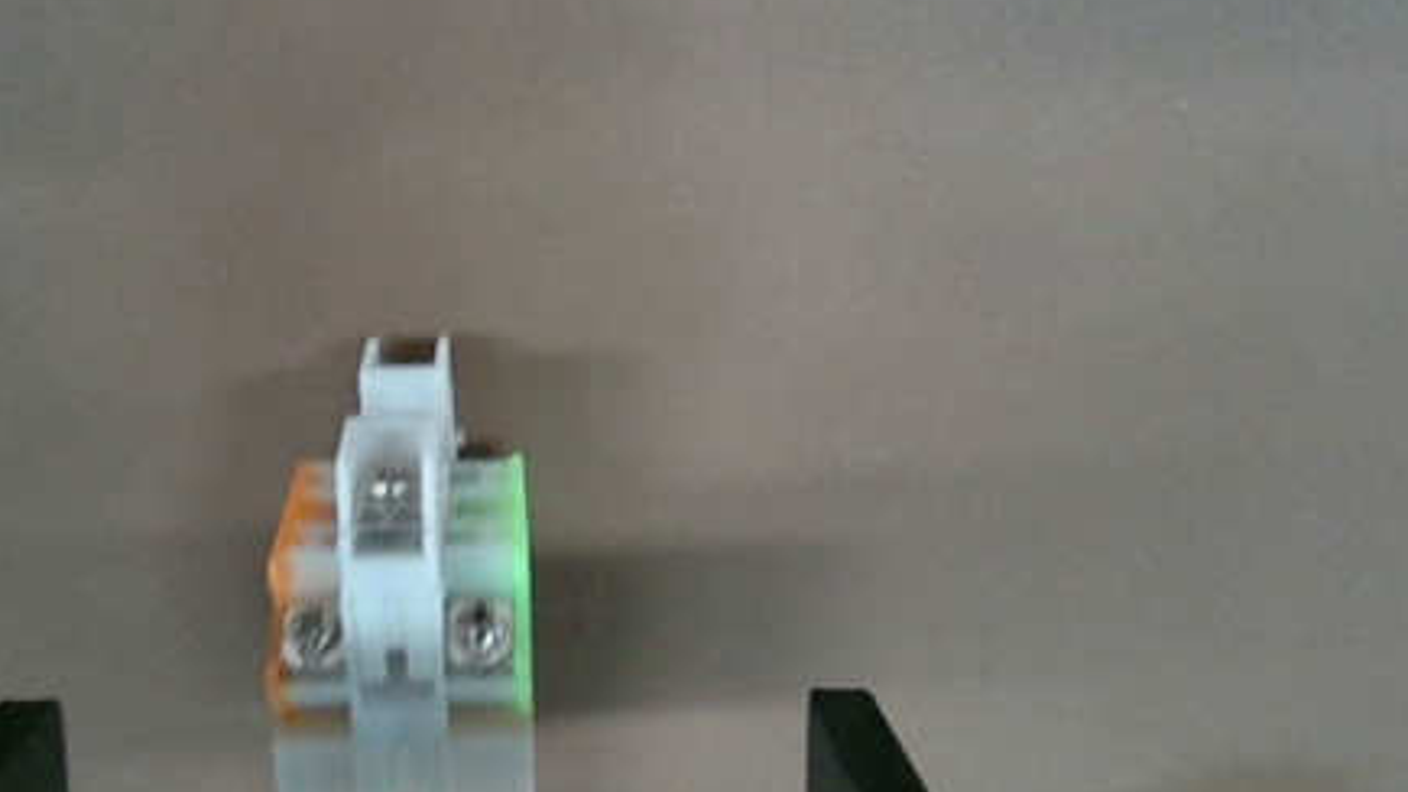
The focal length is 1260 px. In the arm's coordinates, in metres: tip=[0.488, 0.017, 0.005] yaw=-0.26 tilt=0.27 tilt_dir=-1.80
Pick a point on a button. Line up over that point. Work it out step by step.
Button: pixel (397, 657)
Going straight down, the gripper lands at: (444, 723)
Offset right in the image ≈ -0.004 m
Offset up in the image ≈ 0.025 m
Image right, in the arm's axes = (cos(yaw), sin(yaw)) = (cos(-0.26), sin(-0.26)) = (0.966, -0.257)
Image up, in the arm's axes = (-sin(yaw), cos(yaw)) = (0.257, 0.966)
Move = offset right · image right + offset up · image up = -0.004 · (0.966, -0.257) + 0.025 · (0.257, 0.966) = (0.003, 0.025) m
Target = tip + move = (0.488, 0.017) + (0.003, 0.025) = (0.491, 0.042) m
Length of the move = √(0.003² + 0.025²) = 0.025 m
Lined up already (within 0.02 m)? 0.025 ≥ 0.02, so no
